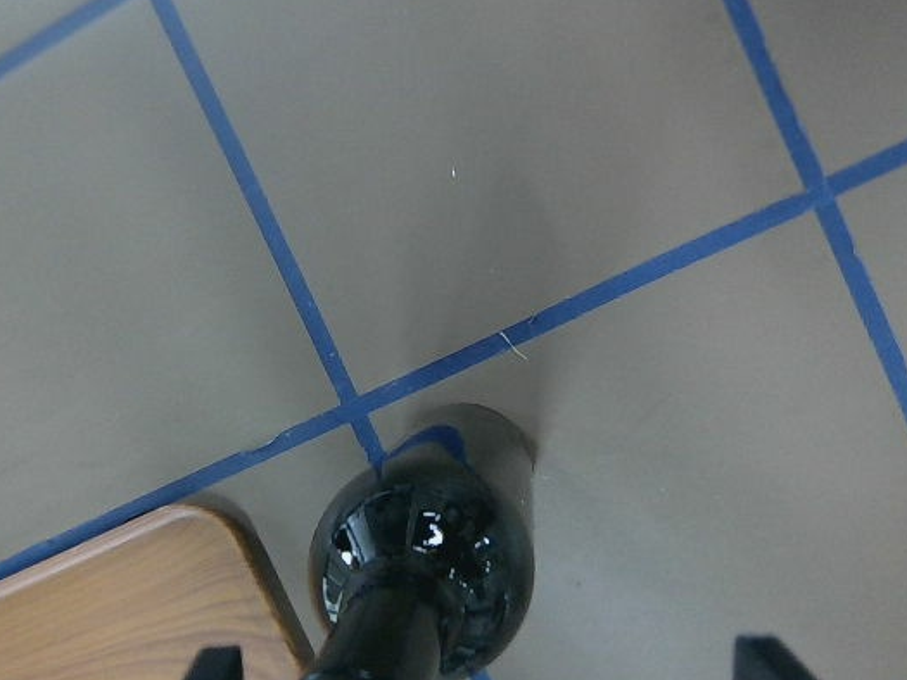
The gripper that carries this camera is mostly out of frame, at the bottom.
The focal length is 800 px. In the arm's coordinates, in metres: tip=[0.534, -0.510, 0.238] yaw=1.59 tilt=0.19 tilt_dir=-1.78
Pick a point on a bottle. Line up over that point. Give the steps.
Bottle: pixel (427, 572)
Spot straight below the gripper: (517, 532)
Offset right in the picture ≈ -0.023 m
Offset up in the picture ≈ -0.004 m
Picture right, in the arm's axes = (cos(yaw), sin(yaw)) = (cos(1.59), sin(1.59)) = (-0.019, 1.000)
Picture up, in the arm's axes = (-sin(yaw), cos(yaw)) = (-1.000, -0.019)
Move = offset right × picture right + offset up × picture up = -0.023 × (-0.019, 1.000) + (-0.004) × (-1.000, -0.019) = (0.004, -0.023) m
New position = tip + move = (0.534, -0.510) + (0.004, -0.023) = (0.538, -0.533) m
Length of the move = √(0.004² + (-0.023)²) = 0.023 m
Lined up before moving (within 0.02 m)? 0.023 ≥ 0.02, so no
